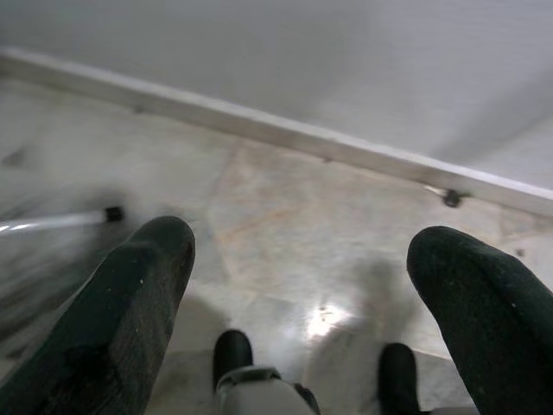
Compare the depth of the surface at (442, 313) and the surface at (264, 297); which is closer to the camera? surface at (442, 313)
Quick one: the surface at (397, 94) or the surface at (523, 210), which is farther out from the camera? surface at (523, 210)
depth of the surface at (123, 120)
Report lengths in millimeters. 777
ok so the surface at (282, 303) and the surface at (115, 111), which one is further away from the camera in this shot surface at (115, 111)
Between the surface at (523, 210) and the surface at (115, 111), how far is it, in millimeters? 908
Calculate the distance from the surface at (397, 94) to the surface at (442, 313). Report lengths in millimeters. 441
